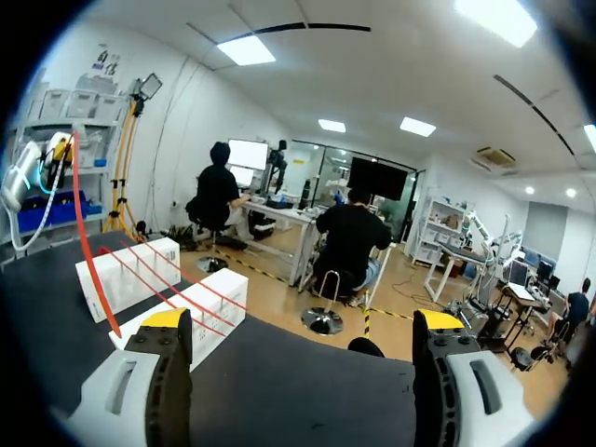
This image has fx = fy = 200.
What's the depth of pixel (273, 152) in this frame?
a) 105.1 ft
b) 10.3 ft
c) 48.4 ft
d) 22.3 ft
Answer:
b
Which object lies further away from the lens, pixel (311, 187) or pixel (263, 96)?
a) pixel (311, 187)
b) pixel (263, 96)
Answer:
a
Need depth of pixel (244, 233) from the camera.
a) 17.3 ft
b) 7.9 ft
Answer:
b
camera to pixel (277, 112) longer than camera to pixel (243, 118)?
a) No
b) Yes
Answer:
b
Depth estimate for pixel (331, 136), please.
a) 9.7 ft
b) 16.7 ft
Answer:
b
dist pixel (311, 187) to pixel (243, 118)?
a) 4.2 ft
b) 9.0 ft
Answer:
b
